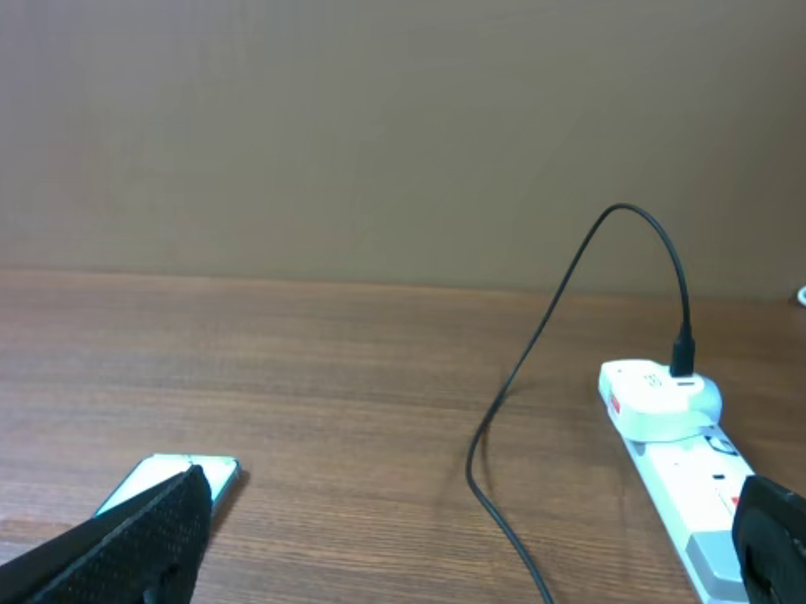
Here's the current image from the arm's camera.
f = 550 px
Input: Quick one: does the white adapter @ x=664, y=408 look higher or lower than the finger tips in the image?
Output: higher
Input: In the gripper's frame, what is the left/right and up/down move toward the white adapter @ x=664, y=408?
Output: right 4.8in, down 5.4in
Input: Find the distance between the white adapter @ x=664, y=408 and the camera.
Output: 13.7in
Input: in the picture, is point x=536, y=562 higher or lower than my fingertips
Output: lower
